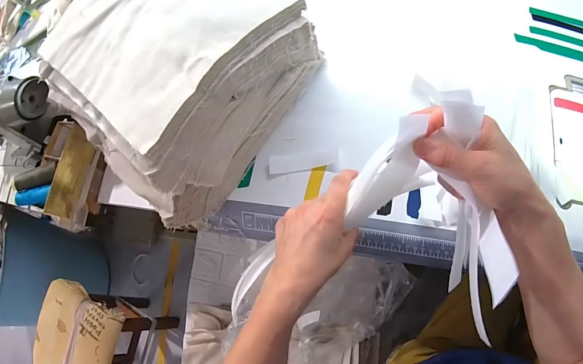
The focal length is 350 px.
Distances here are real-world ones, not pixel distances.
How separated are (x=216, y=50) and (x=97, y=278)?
141.8 centimetres

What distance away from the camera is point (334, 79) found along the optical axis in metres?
0.497

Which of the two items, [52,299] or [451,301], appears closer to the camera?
[451,301]

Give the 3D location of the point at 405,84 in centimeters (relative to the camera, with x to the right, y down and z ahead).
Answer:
(15.1, -13.7, 45.0)

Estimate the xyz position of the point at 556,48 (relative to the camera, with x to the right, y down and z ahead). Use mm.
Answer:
(408, -236, 415)

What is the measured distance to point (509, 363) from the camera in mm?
357

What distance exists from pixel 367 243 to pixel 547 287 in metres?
0.231

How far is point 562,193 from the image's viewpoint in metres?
0.354

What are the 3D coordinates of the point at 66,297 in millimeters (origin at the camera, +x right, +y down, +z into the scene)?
(-677, 307, 848)

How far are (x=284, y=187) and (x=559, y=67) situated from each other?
46.0 cm

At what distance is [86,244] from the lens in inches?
56.24

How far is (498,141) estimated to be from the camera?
0.247 m

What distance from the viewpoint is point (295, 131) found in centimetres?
49.5

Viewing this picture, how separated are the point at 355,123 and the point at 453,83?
14.6cm

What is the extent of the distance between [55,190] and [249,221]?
1.293ft

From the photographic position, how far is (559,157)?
37.1cm

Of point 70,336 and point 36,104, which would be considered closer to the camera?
point 36,104

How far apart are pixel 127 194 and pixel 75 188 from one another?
12.9 cm

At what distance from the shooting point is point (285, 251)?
0.337 m

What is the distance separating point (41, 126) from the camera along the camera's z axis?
0.624 meters
